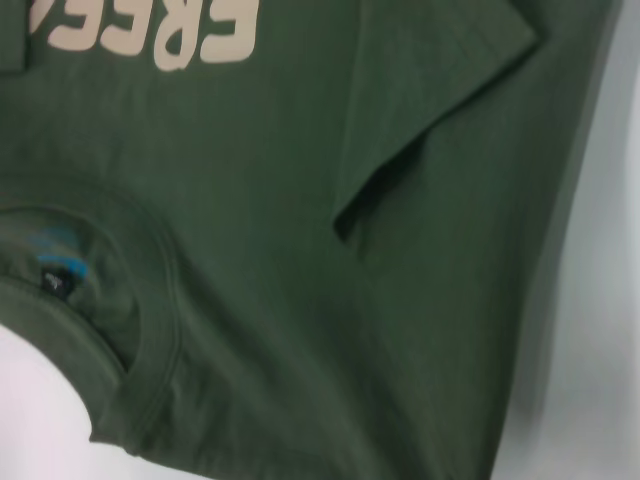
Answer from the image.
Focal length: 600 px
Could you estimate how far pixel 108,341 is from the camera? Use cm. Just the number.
33.1
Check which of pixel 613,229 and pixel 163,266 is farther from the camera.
pixel 163,266
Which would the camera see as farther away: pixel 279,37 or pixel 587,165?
pixel 279,37
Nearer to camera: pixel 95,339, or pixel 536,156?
pixel 536,156
